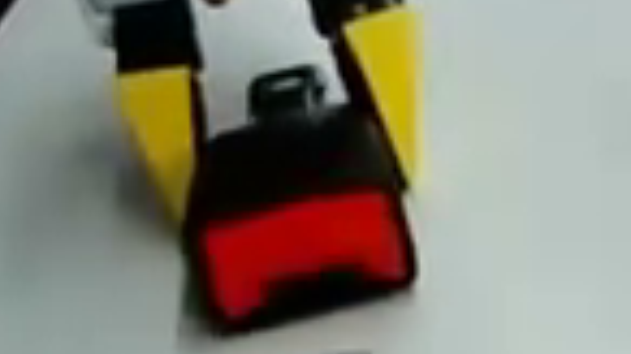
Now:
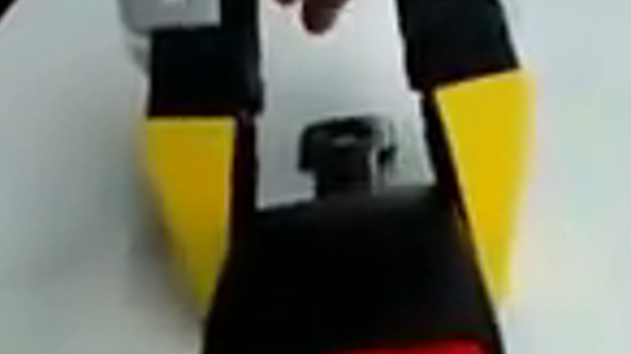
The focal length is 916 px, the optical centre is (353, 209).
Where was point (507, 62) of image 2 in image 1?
[395, 1]
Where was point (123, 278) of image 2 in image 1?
[106, 222]
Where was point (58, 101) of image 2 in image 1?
[38, 104]
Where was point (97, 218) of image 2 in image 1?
[81, 183]
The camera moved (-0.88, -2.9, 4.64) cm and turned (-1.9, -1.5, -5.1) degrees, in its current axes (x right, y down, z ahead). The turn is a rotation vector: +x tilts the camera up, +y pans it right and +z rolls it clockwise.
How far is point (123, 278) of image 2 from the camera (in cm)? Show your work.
Same point in image 1: (106, 222)
Lens distortion: small
Corrected for the turn = (106, 222) rotated by (1.9, 1.5, 5.1) degrees = (133, 171)
Parallax in y = 171 - 278 = -107 px
Pixels from centre = 171 - 209 = -38 px
Depth = (focal length * move down - pixels from centre * move ahead) / parallax = (916 * (-2.9) - (-38) * 4.64) / (-107) = (-2656.4 - (-176.32)) / (-107) = -2480.08 / (-107) = 23.2 cm
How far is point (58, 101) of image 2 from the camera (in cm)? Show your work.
Same point in image 1: (38, 104)
Lens distortion: too large to triangulate
Estimated depth: about 34.3 cm
